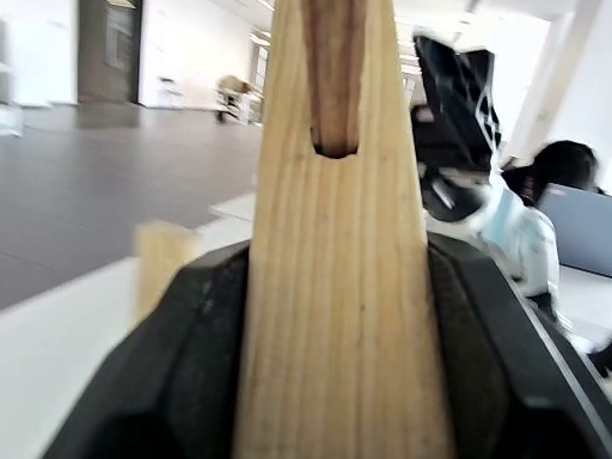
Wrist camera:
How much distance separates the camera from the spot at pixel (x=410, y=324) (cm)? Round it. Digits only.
7
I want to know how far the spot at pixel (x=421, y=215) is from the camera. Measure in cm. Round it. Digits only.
8
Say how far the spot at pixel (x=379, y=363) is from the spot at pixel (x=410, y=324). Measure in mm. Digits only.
10
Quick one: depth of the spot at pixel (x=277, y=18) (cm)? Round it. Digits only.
10
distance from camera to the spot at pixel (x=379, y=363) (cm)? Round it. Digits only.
7
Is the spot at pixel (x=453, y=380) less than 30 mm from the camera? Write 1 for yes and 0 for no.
0
